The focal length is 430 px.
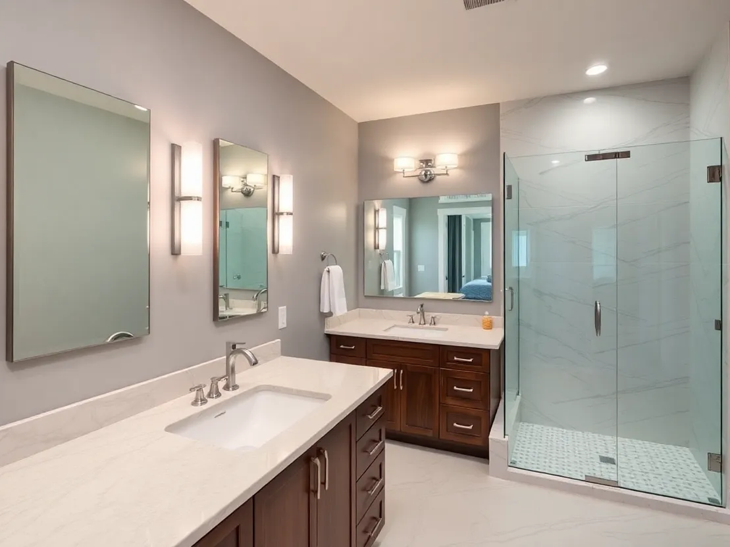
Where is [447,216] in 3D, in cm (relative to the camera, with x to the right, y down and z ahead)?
(68, -47, 355)

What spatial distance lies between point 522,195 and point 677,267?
1097 millimetres

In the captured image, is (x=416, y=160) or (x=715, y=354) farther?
(x=416, y=160)

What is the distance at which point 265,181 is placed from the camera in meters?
2.46

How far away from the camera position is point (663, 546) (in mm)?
2109

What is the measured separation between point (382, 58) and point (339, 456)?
7.21 feet

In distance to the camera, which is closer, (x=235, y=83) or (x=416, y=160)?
(x=235, y=83)

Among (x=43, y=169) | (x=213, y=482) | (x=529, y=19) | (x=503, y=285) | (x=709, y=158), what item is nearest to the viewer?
(x=213, y=482)

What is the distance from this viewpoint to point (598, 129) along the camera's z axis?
3164mm

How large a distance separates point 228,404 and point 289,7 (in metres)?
1.83

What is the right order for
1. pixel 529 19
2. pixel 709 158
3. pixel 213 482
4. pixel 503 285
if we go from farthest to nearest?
pixel 503 285
pixel 709 158
pixel 529 19
pixel 213 482

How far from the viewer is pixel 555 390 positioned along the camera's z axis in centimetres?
331

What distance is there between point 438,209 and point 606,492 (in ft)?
7.30

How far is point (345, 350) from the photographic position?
127 inches

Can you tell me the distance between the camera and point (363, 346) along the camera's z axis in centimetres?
319

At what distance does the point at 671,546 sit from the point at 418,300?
7.07 feet

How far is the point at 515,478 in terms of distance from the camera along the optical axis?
2.72 meters

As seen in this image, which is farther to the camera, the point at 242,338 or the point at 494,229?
the point at 494,229

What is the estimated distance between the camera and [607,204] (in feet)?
10.1

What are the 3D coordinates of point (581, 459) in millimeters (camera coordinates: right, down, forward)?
(1410, 1218, 2847)

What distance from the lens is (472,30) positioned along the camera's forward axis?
2255 millimetres

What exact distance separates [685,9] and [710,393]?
2.10m

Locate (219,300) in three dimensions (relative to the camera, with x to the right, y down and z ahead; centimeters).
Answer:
(-72, 13, 211)
